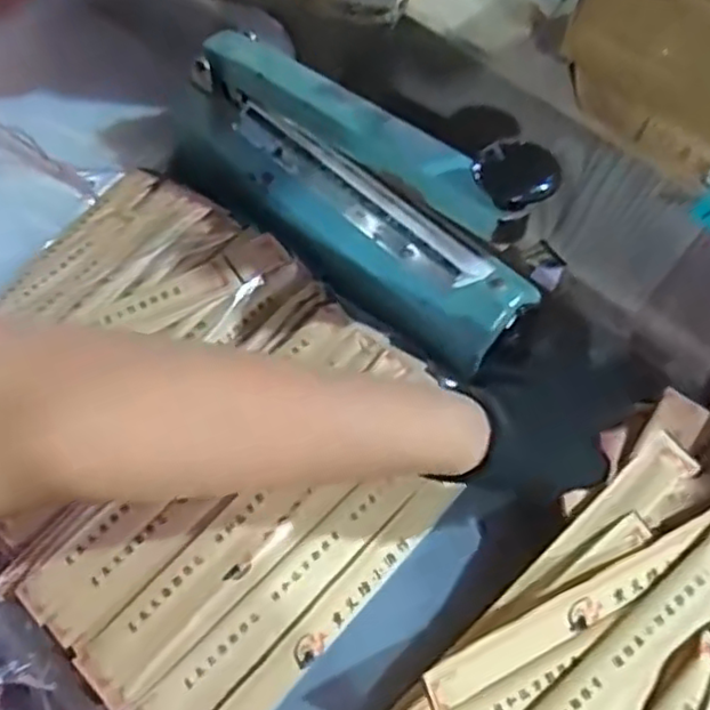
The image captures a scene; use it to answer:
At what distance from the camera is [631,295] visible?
55.2 centimetres

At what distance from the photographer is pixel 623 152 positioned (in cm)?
49.3

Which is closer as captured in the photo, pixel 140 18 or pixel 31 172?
pixel 31 172

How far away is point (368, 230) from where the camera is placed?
0.489 m

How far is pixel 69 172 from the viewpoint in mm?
549

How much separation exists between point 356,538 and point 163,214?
0.266m

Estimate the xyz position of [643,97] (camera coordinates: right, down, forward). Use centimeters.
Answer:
(19.3, -17.4, 50.0)

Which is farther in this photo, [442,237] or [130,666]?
[442,237]

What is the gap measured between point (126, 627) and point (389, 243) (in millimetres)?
282

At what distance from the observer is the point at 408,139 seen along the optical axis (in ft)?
1.420

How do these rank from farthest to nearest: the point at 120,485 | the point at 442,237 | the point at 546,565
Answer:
the point at 442,237, the point at 546,565, the point at 120,485

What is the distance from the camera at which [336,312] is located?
491 millimetres

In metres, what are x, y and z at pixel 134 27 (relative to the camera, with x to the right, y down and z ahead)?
(-0.197, -0.290, 0.636)

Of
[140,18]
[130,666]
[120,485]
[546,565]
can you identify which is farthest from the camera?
[140,18]

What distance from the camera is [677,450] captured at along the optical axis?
1.427 feet

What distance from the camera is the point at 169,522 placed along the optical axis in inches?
16.32

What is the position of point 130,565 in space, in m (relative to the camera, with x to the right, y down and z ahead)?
(-0.126, 0.118, 0.400)

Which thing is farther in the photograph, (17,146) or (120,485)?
(17,146)

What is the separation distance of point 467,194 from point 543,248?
196 mm

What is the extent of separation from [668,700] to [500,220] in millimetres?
267

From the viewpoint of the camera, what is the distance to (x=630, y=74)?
0.494m

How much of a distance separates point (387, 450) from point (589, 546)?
0.153 meters

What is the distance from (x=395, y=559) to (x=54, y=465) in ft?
0.773
